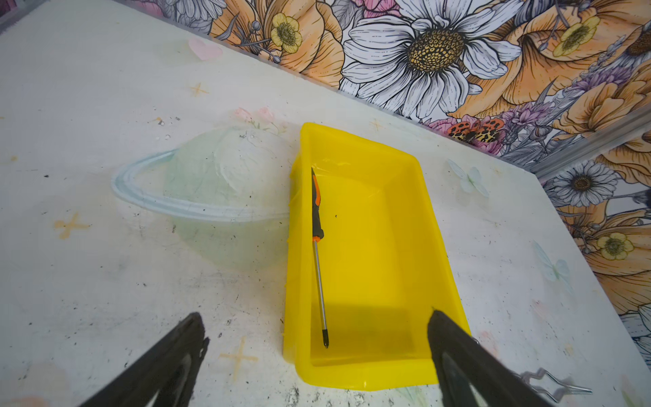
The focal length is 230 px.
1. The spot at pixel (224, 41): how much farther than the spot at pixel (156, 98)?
~14.0 cm.
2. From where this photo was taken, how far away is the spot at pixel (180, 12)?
~40.6 cm.
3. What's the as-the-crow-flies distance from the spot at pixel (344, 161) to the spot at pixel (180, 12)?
~39.1 cm.
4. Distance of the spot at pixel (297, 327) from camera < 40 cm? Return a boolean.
True
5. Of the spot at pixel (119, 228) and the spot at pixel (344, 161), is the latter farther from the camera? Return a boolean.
True
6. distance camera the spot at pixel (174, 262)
~22.3 cm.
